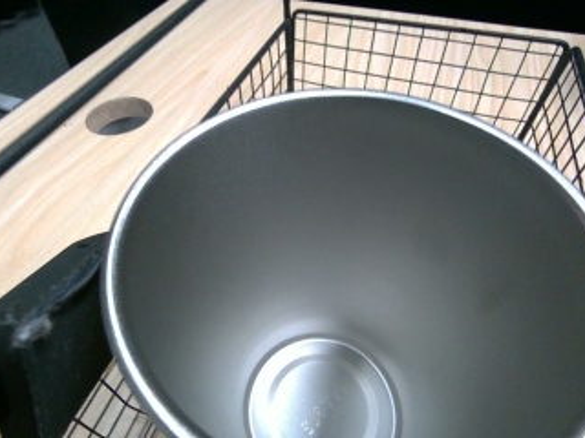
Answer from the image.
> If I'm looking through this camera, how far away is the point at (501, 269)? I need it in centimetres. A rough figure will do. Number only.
8
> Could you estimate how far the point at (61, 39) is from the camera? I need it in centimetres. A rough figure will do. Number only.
114
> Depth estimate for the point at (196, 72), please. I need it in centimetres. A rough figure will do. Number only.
35
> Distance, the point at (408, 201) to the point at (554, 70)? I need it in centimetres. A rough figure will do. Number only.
17
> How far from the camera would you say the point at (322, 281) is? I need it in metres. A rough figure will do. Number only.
0.11
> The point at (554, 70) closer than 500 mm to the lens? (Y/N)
Y
